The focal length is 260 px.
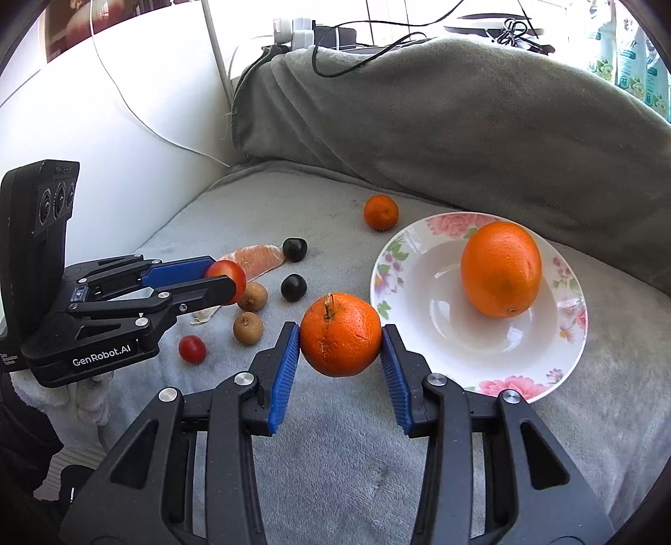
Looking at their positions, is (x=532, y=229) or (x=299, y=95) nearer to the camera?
(x=532, y=229)

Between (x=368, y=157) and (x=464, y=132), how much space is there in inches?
5.39

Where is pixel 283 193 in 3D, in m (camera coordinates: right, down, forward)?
(-0.078, -0.104, 0.362)

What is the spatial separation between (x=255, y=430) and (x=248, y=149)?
45.0cm

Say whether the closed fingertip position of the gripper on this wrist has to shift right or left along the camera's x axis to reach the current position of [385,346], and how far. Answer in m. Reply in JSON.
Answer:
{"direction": "right", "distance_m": 0.019}

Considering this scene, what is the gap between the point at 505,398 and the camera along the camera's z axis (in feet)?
0.199

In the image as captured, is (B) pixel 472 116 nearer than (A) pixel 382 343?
No

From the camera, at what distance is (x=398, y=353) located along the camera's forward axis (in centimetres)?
9.3

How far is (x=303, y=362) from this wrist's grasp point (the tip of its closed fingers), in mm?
66

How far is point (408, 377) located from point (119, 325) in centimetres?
12.6

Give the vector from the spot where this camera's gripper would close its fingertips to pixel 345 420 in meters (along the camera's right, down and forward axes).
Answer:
(0.004, 0.063, 0.014)

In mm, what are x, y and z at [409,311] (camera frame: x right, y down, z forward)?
(53, 34, 181)

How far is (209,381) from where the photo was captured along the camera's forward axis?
0.172m

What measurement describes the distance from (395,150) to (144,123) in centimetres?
39.4

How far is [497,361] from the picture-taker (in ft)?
0.476

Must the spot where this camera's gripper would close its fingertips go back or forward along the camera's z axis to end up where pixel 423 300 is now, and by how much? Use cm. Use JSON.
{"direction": "forward", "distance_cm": 6.3}

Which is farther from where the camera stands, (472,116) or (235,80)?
(235,80)

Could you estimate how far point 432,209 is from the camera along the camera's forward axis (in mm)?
284

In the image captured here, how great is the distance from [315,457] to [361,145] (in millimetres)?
326

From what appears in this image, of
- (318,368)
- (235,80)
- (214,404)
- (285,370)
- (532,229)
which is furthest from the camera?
(235,80)

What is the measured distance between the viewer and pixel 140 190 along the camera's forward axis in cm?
32.4

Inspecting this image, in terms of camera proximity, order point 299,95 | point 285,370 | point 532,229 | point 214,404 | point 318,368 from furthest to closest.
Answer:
point 299,95 > point 532,229 > point 318,368 > point 285,370 > point 214,404

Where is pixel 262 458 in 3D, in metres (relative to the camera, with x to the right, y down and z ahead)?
(-0.048, 0.126, 0.127)

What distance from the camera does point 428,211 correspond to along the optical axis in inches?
11.15

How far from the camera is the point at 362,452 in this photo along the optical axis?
0.414 feet

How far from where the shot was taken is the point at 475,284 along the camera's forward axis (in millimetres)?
161

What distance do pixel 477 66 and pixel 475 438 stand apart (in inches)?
11.39
